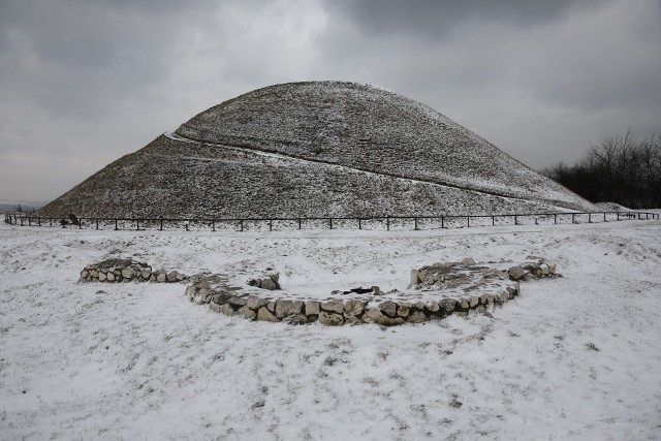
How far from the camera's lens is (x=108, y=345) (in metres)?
8.06

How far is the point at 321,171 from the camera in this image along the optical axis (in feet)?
137

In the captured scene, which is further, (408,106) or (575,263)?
(408,106)

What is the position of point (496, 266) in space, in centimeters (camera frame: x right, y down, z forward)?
(585, 164, 1350)

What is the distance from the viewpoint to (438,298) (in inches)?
344

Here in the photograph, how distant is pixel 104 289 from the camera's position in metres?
12.9

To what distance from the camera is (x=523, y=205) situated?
39469 mm

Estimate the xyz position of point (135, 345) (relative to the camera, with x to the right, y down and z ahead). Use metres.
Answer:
(-4.04, 2.59, 7.93)

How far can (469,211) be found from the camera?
36625 mm

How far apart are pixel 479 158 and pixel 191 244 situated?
41300 mm

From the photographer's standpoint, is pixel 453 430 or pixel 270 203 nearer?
pixel 453 430

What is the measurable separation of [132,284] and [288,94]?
54.2 m

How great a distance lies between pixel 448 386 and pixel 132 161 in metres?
48.3

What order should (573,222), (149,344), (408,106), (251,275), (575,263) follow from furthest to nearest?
(408,106) > (573,222) > (575,263) > (251,275) > (149,344)

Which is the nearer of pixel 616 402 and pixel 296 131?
pixel 616 402

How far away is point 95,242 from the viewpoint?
71.3 ft

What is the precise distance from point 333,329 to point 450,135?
52.7 metres

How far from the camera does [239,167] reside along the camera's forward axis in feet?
137

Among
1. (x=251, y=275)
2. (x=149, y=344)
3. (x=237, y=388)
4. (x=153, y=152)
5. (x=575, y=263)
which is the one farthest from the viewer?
(x=153, y=152)

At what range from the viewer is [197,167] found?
42.1 m

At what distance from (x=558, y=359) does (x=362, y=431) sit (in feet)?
13.0

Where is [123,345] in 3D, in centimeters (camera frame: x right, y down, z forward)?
(-432, 261, 799)

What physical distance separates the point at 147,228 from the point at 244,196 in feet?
31.1
